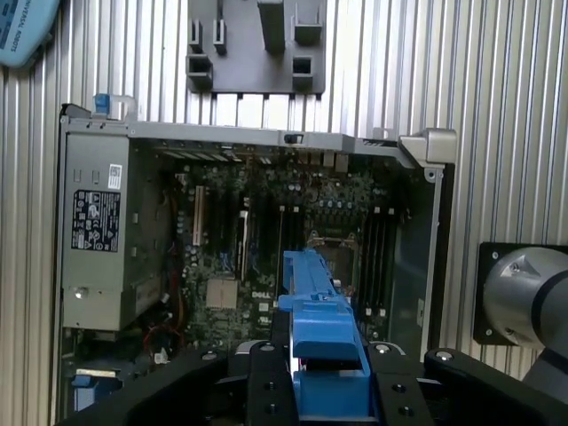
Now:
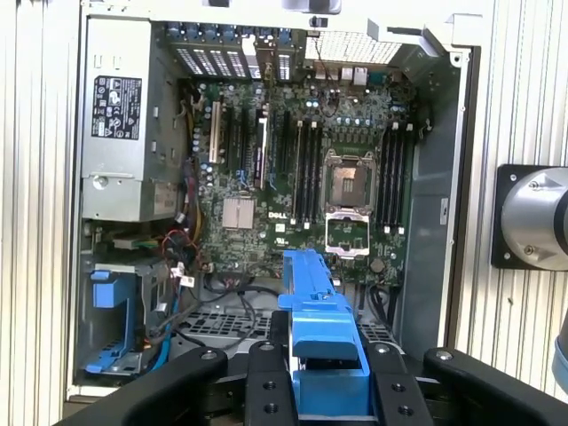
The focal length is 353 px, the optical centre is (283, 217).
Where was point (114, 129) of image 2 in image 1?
[94, 241]
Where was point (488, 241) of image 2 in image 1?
[470, 317]
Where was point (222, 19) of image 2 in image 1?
[200, 137]
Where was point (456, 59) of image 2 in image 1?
[431, 174]
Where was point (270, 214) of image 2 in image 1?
[253, 294]
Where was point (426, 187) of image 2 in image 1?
[406, 276]
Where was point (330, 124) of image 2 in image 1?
[313, 206]
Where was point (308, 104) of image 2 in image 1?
[290, 187]
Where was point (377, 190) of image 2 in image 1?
[359, 271]
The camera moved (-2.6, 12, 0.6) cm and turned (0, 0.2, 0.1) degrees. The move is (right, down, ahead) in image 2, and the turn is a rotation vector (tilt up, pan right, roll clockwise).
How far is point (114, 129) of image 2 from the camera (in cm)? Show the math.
Match in image 1: (94, 241)
Lens distortion: small
Corrected for the turn = (94, 241) rotated by (0, -0.2, -0.1) degrees = (92, 241)
Parallax in y = 241 - 129 = 112 px
Pixels from centre = 241 - 217 = 24 px
Depth = (focal length × move down - pixels from centre × move ahead) / parallax = (353 × 12 - 24 × 0.6) / 112 = (4236 - 14.4) / 112 = 4221.6 / 112 = 37.7 cm
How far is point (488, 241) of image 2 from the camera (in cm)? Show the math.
Match in image 1: (470, 317)
Lens distortion: small
Corrected for the turn = (470, 317) rotated by (0, -0.2, -0.1) degrees = (469, 316)
Parallax in y = 316 - 241 = 75 px
Pixels from centre = 316 - 217 = 99 px
Depth = (focal length × move down - pixels from centre × move ahead) / parallax = (353 × 12 - 99 × 0.6) / 75 = (4236 - 59.4) / 75 = 4176.6 / 75 = 55.7 cm
